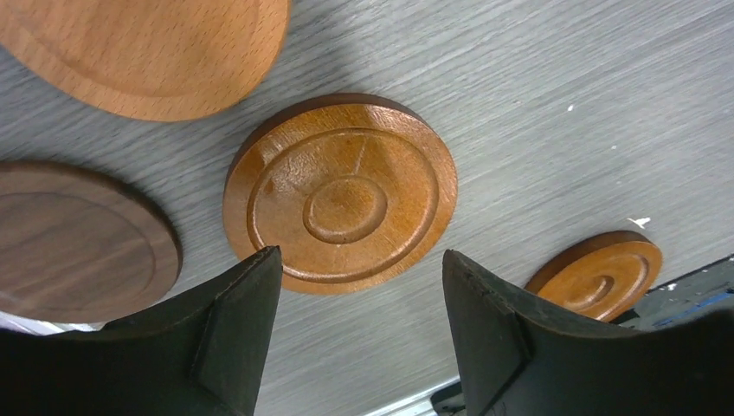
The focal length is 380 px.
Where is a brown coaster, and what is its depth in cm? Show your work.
Position in the image: (340, 191)
Edge pixels: (224, 194), (456, 194)
Span in pixels = 456 − 224 = 232 px
True span ≈ 10.6 cm
Depth = focal length × true span / span in pixels = 380 × 10.6 / 232 = 17.4 cm
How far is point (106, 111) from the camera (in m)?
0.135
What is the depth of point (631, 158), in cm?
21.3
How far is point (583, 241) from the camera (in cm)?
25.0
